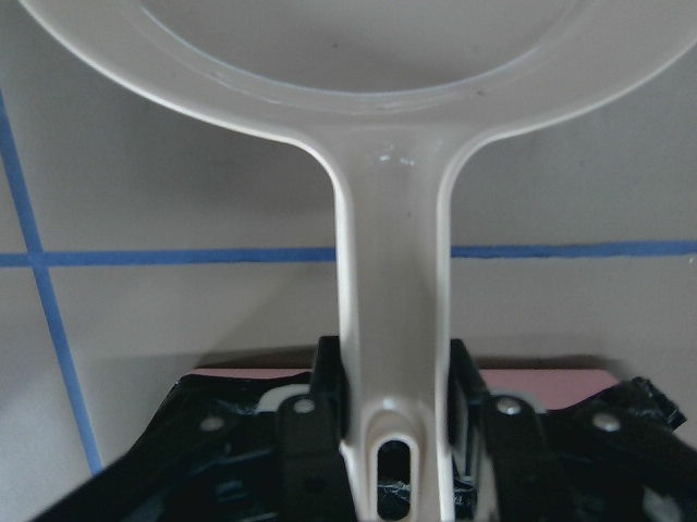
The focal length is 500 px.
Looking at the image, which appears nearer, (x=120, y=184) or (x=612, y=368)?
(x=120, y=184)

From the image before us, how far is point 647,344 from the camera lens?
33.2 centimetres

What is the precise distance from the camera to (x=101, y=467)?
35.7cm

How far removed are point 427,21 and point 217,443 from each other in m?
0.17

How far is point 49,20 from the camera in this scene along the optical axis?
13.3 centimetres

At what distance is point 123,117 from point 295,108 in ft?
0.57

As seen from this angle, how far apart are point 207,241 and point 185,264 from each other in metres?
0.02

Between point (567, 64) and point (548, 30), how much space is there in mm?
23

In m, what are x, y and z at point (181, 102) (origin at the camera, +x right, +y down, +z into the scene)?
(-0.046, -0.042, 0.134)

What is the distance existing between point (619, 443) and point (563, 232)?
0.758ft

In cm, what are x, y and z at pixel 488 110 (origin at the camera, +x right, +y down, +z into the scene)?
(4.0, -4.5, 15.0)

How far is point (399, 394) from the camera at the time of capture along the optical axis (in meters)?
0.14

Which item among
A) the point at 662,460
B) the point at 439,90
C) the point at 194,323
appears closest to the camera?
the point at 662,460

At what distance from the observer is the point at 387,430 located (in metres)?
0.14

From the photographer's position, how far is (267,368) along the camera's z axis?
33.4 cm

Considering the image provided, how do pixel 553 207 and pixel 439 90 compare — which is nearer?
pixel 439 90

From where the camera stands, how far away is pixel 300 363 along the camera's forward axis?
0.33 meters

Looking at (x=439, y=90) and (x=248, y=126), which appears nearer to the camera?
(x=248, y=126)

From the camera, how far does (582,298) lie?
32.2 cm

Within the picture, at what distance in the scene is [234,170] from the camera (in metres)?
0.29

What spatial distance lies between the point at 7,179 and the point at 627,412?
1.088ft

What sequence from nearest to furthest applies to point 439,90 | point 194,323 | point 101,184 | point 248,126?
point 248,126 → point 439,90 → point 101,184 → point 194,323

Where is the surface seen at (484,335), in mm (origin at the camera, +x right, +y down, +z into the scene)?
(85, 49, 328)
